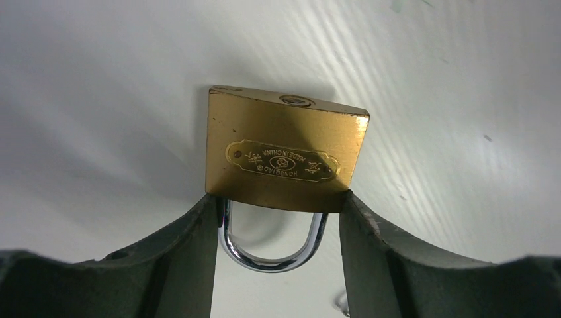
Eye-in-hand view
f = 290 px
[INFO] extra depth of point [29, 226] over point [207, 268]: 35 mm.
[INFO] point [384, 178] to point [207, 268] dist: 114 mm.
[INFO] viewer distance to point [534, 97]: 162 mm.
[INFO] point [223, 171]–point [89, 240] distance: 87 mm.
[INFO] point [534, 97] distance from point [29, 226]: 275 mm.
